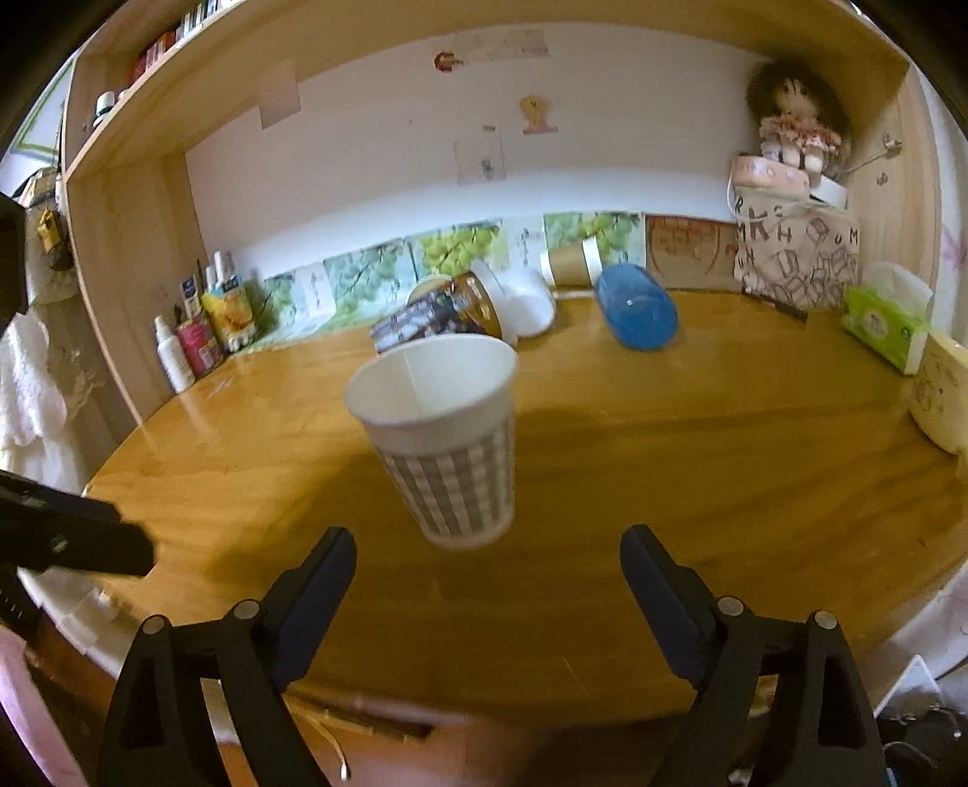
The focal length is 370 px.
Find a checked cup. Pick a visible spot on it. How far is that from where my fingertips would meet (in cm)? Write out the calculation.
Where the fingertips would meet: pixel (492, 531), depth ≈ 12.9 cm
Checked cup: pixel (444, 436), depth ≈ 12.7 cm
Forward = object depth − fingertip depth = 12.7 − 12.9 = -0.2 cm
Right of the fingertips ≈ -1.6 cm
Down from the fingertips ≈ -3.4 cm
Distance = √(forward² + right² + down²) = √((-0.2)² + (-1.6)² + (-3.4)²) = 3.8 cm
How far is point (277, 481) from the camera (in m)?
0.23
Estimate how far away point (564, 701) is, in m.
0.11
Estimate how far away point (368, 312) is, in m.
0.54
